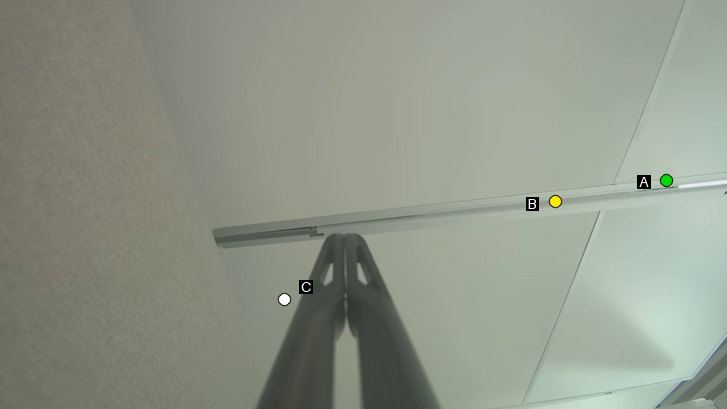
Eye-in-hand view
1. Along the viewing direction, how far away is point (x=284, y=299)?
Seen from the camera, point (x=284, y=299) lies at a depth of 872 millimeters.
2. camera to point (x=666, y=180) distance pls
The z-distance from the camera to point (x=666, y=180) is 819 millimeters.
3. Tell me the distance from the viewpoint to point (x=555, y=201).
From where the picture was taken, point (x=555, y=201) is about 805 millimeters away.
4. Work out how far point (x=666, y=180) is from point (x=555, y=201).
The direct distance between point (x=666, y=180) and point (x=555, y=201) works out to 302 millimeters.
